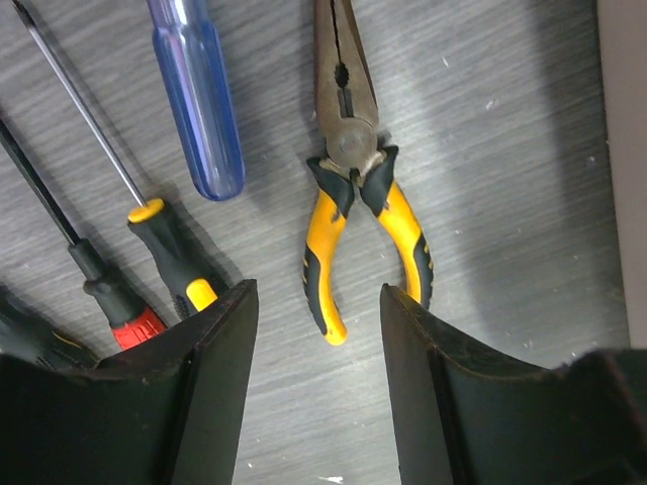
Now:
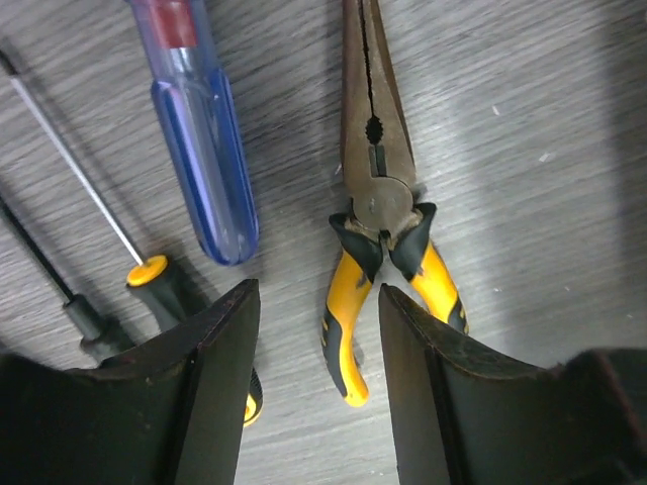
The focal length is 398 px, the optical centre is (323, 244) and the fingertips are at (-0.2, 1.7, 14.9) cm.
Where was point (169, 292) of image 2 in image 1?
[165, 228]
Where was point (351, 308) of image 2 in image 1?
[328, 243]
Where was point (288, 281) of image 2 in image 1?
[272, 224]
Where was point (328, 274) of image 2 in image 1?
[308, 217]
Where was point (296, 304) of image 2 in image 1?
[280, 247]
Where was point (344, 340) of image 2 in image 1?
[322, 275]
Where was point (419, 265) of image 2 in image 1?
[385, 200]
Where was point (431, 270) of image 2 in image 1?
[396, 205]
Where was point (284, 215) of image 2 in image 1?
[267, 160]
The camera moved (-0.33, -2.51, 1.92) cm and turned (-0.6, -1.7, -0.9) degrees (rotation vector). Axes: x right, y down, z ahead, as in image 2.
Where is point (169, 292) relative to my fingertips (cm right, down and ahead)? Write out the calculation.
Match in image 1: (165, 228)
Lens distortion: small
Without the rotation = (165, 228) rotated by (0.6, 1.7, 0.9) degrees = (179, 222)
Disparity in y = 222 - 292 = -70 px
Pixels from centre = 222 - 244 = -22 px
Depth = (focal length × move down - pixels from centre × move ahead) / disparity = (398 × (-2.51) - (-22) × 1.92) / (-70) = (-998.98 - (-42.24)) / (-70) = -956.74 / (-70) = 13.7 cm
Right of the camera = (x - centre x) × depth / focal length = (169 - 323) × 13.7 / 398 = -5.3 cm
Down from the camera = (y - centre y) × depth / focal length = (292 - 244) × 13.7 / 398 = 1.7 cm
From the fingertips = (right, down, depth) - fingertips = (-5.3, 1.7, 13.7) - (-0.2, 1.7, 14.9) = (-5.1, 0.0, -1.2) cm
Would closing now pinch that exact spot? no
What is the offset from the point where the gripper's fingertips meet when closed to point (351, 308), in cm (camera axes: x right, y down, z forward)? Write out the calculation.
Match in image 1: (328, 243)
Lens distortion: small
Without the rotation = (328, 243) rotated by (0.6, 1.7, 0.9) degrees = (340, 239)
Disparity in y = 239 - 308 = -69 px
Pixels from centre = 239 - 244 = -5 px
Depth = (focal length × move down - pixels from centre × move ahead) / disparity = (398 × (-2.51) - (-5) × 1.92) / (-69) = (-998.98 - (-9.6)) / (-69) = -989.38 / (-69) = 14.3 cm
Right of the camera = (x - centre x) × depth / focal length = (351 - 323) × 14.3 / 398 = 1.0 cm
Down from the camera = (y - centre y) × depth / focal length = (308 - 244) × 14.3 / 398 = 2.3 cm
From the fingertips = (right, down, depth) - fingertips = (1.0, 2.3, 14.3) - (-0.2, 1.7, 14.9) = (1.2, 0.6, -0.6) cm
Would closing now pinch that exact spot? yes
